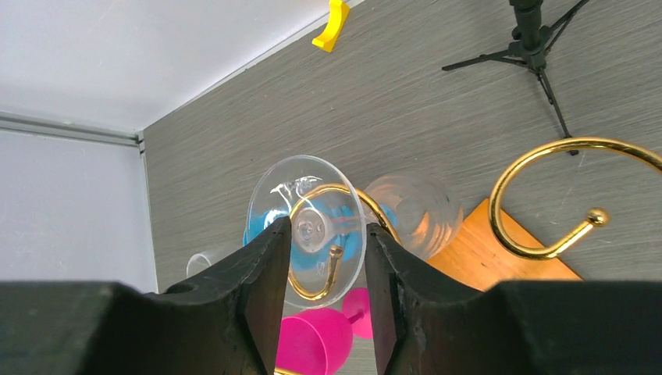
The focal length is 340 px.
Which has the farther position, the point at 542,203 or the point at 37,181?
the point at 37,181

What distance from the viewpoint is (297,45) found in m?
0.597

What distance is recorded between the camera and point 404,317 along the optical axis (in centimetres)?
6.3

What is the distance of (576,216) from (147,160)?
0.881 m

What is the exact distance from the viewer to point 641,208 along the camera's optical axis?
13.55 inches

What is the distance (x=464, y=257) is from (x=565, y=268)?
105 mm

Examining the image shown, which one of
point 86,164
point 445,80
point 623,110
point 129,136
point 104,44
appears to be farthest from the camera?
point 129,136

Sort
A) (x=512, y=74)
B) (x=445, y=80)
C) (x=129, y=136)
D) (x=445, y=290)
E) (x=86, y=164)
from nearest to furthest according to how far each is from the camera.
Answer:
(x=445, y=290)
(x=512, y=74)
(x=445, y=80)
(x=86, y=164)
(x=129, y=136)

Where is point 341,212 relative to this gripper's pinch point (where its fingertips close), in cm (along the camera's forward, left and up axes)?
(0.0, -0.7, 0.6)

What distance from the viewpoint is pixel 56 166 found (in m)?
0.760

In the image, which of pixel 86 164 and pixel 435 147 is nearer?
pixel 435 147

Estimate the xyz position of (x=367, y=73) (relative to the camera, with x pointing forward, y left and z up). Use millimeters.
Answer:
(521, -53, 178)

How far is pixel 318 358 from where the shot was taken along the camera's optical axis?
1.259 feet

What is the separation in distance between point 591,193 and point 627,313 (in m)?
0.421

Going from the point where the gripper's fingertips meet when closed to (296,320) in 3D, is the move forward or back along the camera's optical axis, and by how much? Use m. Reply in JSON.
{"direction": "forward", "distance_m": 0.224}

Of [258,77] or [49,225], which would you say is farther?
[49,225]

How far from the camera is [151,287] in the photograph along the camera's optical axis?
874mm

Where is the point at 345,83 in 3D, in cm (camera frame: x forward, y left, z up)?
(54.1, -2.0, 16.7)

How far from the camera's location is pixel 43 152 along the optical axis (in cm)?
74.5

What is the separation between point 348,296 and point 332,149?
0.232 m

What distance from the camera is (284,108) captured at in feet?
1.993

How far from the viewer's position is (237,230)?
0.659 m

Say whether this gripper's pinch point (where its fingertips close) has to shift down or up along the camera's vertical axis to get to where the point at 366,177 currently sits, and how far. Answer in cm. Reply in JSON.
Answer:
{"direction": "up", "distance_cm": 3.3}

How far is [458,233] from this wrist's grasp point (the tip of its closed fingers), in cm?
31.6

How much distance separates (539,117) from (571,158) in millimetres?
59

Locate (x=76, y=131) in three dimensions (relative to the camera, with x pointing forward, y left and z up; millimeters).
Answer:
(791, 608, 134)

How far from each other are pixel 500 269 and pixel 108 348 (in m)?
0.428
